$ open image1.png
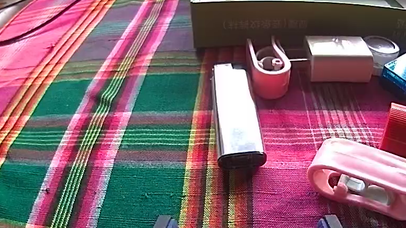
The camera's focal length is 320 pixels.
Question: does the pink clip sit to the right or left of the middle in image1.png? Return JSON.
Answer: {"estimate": "right"}

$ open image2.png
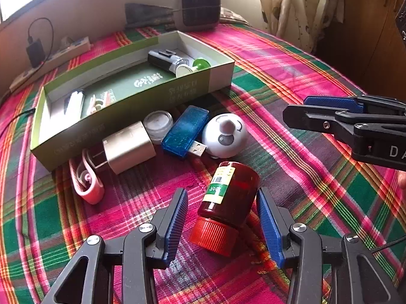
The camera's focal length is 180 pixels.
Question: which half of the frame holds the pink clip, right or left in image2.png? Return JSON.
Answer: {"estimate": "left"}

